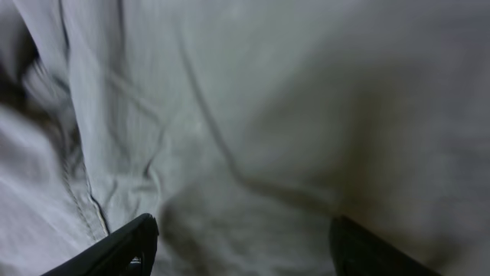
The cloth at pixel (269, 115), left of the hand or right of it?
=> right
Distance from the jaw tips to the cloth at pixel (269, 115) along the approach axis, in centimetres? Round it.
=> 3
